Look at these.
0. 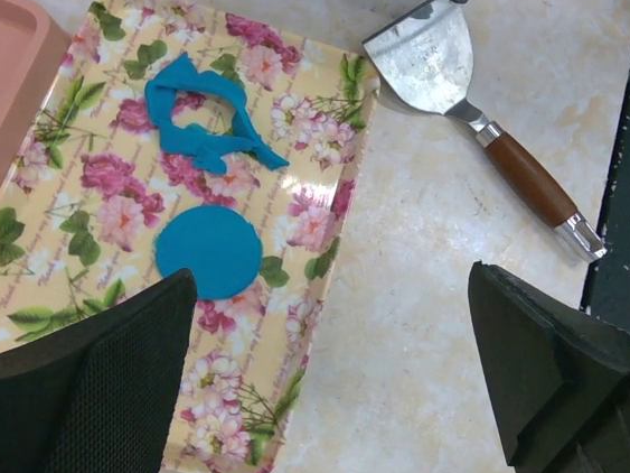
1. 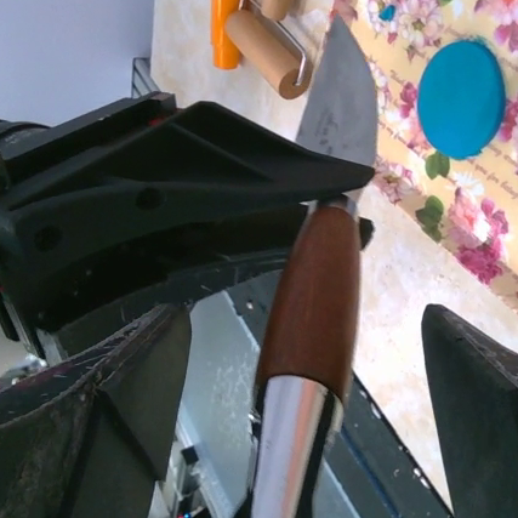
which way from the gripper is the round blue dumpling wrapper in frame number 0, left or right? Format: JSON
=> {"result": "left"}
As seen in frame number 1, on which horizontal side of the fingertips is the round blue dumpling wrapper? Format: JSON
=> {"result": "right"}
